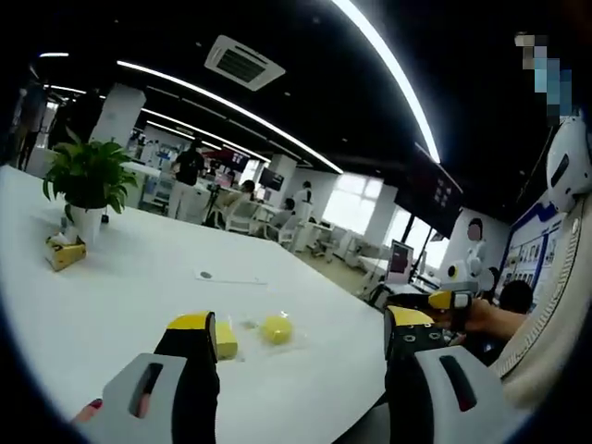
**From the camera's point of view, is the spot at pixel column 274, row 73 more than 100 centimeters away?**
yes

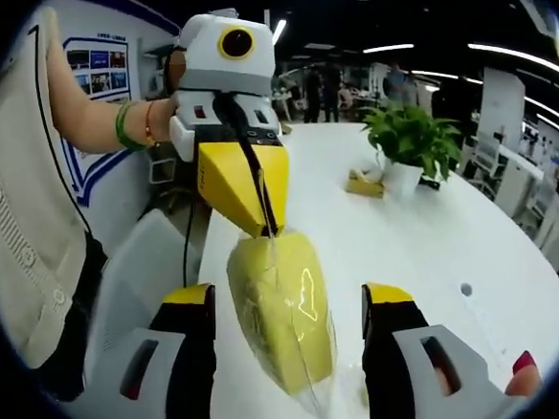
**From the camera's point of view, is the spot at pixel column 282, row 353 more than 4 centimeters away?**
yes

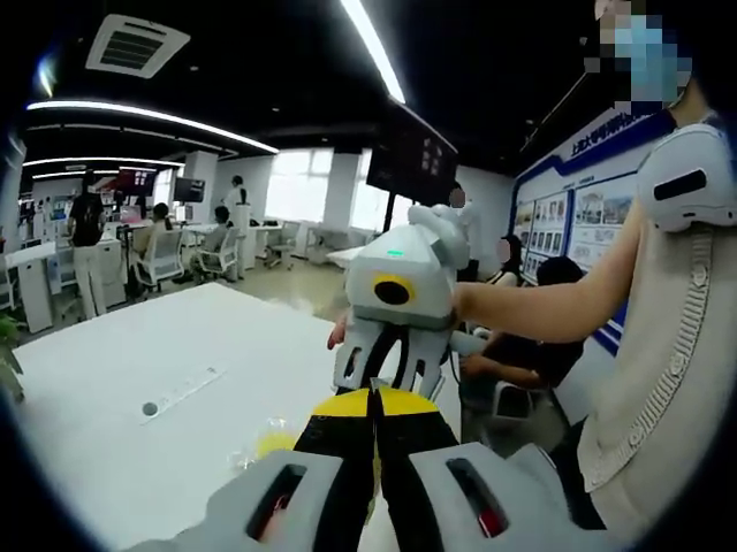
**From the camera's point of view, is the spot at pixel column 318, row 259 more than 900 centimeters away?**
no

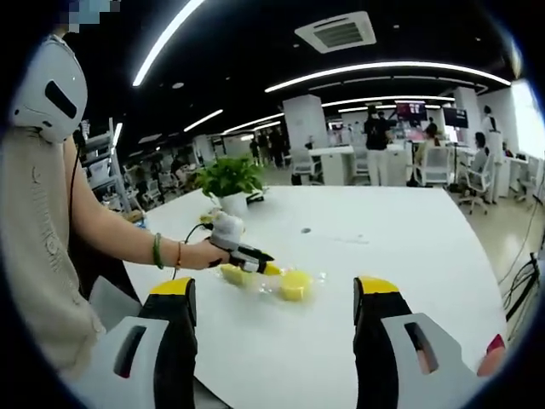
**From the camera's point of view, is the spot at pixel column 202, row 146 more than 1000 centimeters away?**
no

